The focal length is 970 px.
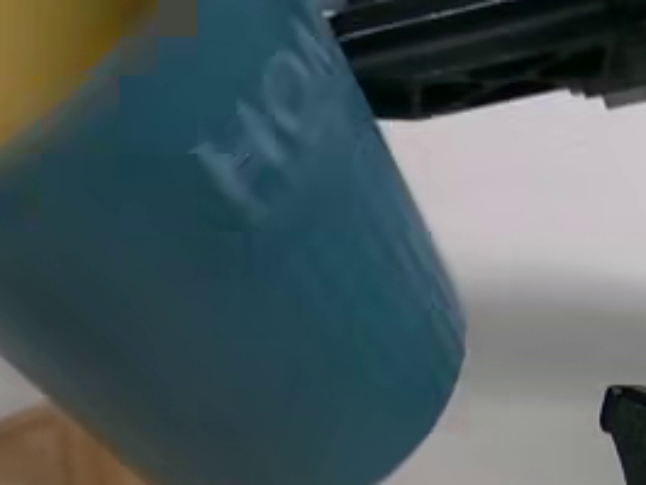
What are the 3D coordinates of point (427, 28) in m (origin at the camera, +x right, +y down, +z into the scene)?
(0.018, -0.039, 0.184)

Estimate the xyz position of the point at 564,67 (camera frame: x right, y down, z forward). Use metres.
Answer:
(0.045, -0.033, 0.193)

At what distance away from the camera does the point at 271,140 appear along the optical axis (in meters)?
0.127

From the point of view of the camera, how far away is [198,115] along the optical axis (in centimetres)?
11.9

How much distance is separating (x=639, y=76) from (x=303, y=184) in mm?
90

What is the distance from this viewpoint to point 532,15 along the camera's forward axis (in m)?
0.184

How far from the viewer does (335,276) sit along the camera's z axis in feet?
0.478

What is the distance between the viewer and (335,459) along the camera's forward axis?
6.47 inches

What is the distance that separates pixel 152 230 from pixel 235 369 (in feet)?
0.101

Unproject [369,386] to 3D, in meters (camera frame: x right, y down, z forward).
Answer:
(0.007, 0.024, 0.160)

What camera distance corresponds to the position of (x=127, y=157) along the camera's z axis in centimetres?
11.6

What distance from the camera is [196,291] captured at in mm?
132

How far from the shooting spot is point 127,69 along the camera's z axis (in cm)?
11.2

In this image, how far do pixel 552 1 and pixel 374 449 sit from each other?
8.7 cm

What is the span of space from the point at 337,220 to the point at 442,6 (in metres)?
0.063

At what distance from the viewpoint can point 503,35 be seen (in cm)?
18.4
